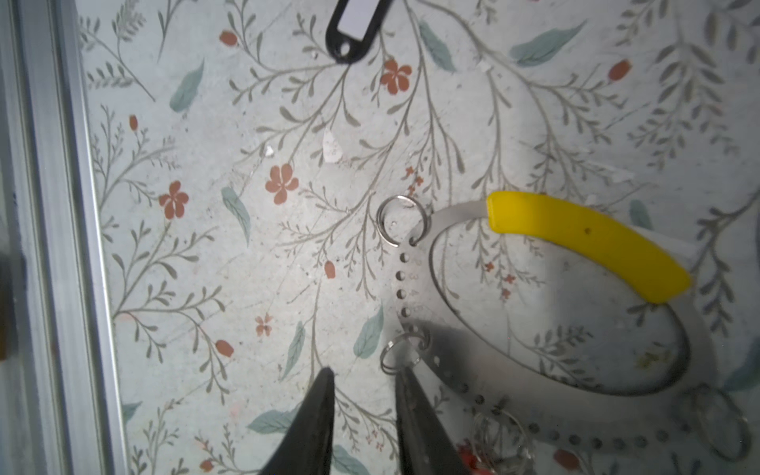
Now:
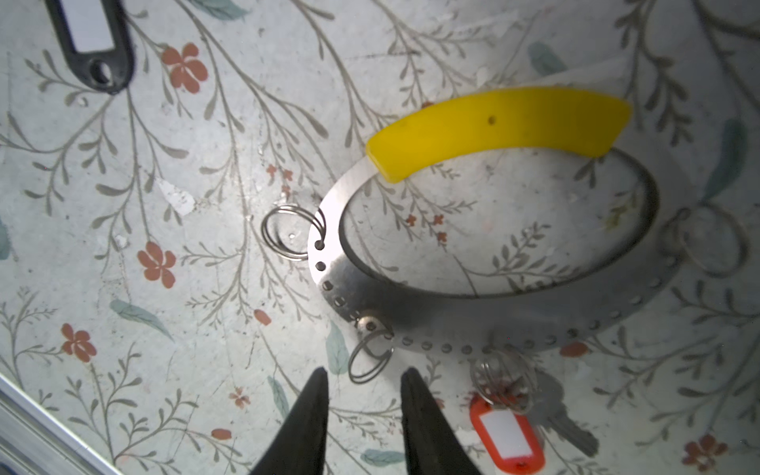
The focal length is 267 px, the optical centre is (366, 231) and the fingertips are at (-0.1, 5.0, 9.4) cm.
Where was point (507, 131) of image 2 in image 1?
[594, 245]
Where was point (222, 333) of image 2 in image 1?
[290, 263]
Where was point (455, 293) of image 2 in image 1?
[493, 344]
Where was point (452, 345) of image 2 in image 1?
[469, 387]
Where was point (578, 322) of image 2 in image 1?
[583, 432]
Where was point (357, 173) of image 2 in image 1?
[469, 209]
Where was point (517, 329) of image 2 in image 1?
[529, 407]
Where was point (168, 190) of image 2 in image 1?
[328, 140]
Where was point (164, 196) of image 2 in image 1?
[322, 141]
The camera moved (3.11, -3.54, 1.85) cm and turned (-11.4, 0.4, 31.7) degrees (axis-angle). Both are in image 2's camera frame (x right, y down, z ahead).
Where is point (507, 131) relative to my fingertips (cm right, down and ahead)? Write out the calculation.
In image 1: (594, 245)
Lens distortion: small, but non-square pixels can throw off triangulation
Depth ~ 8.7 cm
Right of the camera = (x - centre x) * depth / focal length = (507 - 366) * 8.7 / 267 = 4.6 cm
Down from the camera = (y - centre y) * depth / focal length = (131 - 231) * 8.7 / 267 = -3.3 cm
From the fingertips = (right, down, depth) - fingertips = (4.6, -3.3, 8.7) - (-0.1, 5.0, 9.4) = (4.7, -8.3, -0.7) cm
If I closed now, would that point be between the fingertips? no
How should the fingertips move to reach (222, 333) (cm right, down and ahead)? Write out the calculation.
In image 1: (290, 263)
Lens distortion: small
With the camera's turn undone = (290, 263) rotated by (11.4, -0.4, -31.7) degrees = (303, 247)
Shift in y = 247 - 333 = -86 px
Pixels from centre = 247 - 231 = 16 px
Depth = (focal length * move down - pixels from centre * move ahead) / shift = (267 * (-3.54) - 16 * 1.85) / (-86) = (-945.18 - 29.6) / (-86) = -974.78 / (-86) = 11.3 cm
Right of the camera ~ -6.1 cm
Down from the camera ~ 4.0 cm
From the fingertips = (right, down, depth) - fingertips = (-6.1, 4.0, 11.3) - (-0.1, 5.0, 9.4) = (-6.0, -1.0, 1.9) cm
If I closed now, would that point be between the fingertips? no
